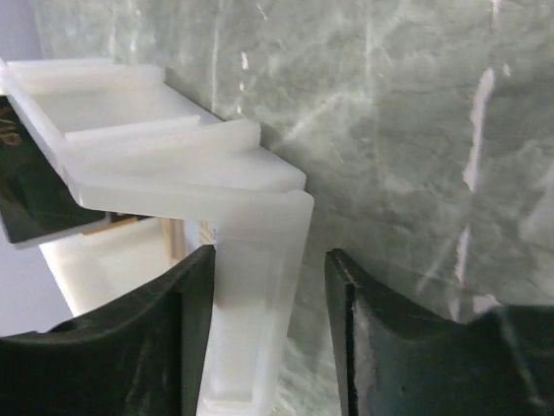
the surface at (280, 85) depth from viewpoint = 0.151 meters
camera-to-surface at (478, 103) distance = 0.096 meters
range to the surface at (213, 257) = 0.139 meters
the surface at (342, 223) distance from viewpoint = 0.145 meters
